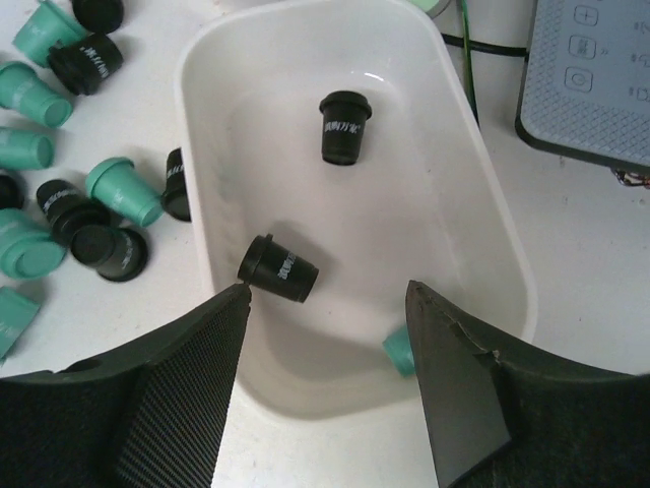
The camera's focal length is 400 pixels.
Prompt: Does the camera see point (500, 346) from a shorter distance than point (175, 29)? Reply YES or NO.
Response: YES

